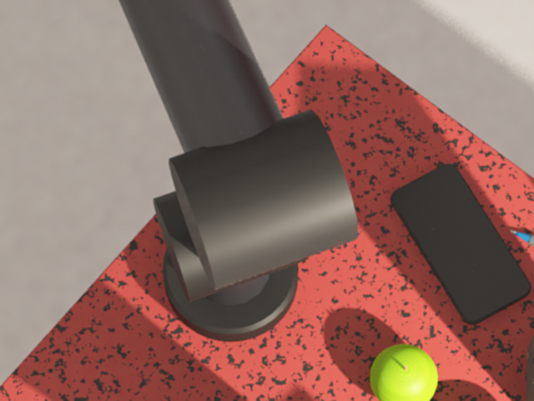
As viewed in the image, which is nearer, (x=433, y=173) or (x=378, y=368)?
(x=378, y=368)

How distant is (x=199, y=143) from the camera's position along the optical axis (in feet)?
4.27

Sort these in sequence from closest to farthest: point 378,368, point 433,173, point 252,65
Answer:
point 252,65 → point 378,368 → point 433,173

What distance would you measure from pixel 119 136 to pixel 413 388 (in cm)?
120.4

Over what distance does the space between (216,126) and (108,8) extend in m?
1.63

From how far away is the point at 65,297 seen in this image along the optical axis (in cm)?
272.4

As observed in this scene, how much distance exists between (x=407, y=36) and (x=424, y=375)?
1241 millimetres

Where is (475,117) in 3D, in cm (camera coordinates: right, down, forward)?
(31.8, -12.7, 281.9)

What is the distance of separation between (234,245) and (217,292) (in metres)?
0.46

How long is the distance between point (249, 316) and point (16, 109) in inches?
46.30

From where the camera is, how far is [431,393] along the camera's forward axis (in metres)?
1.71

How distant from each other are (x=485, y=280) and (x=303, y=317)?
179 mm

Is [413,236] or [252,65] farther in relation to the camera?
[413,236]

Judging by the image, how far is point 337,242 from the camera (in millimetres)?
1294

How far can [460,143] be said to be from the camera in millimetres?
1837

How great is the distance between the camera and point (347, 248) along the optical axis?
180.0cm

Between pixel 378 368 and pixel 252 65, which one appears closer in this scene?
pixel 252 65

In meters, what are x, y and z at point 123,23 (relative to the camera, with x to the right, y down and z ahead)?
(-0.223, -0.275, 2.879)

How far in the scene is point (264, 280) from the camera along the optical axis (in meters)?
1.73

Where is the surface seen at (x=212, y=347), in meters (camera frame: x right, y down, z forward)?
(-0.052, 0.140, 1.766)

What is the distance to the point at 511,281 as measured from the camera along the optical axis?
5.833 feet

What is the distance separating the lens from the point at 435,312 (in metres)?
1.78

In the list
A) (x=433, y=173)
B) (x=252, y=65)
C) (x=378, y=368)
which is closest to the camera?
(x=252, y=65)
